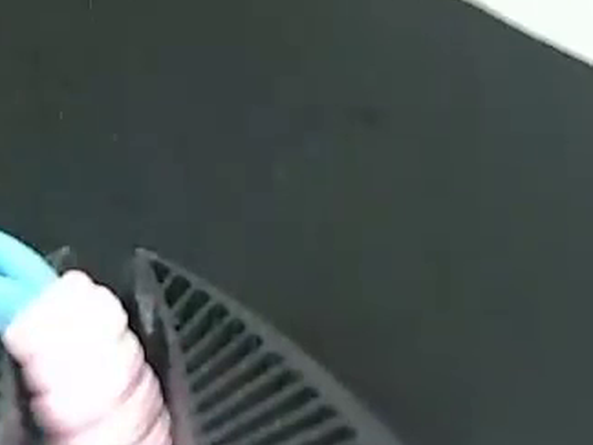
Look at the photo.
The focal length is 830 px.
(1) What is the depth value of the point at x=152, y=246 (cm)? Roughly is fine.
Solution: 33 centimetres
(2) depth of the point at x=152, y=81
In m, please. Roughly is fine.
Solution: 0.35 metres
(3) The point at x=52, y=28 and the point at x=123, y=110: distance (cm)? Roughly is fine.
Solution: 5 centimetres
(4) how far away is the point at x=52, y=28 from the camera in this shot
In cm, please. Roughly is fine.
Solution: 34 centimetres
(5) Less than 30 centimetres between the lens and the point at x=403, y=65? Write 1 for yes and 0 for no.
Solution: 0
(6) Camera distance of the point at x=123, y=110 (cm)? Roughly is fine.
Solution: 34 centimetres
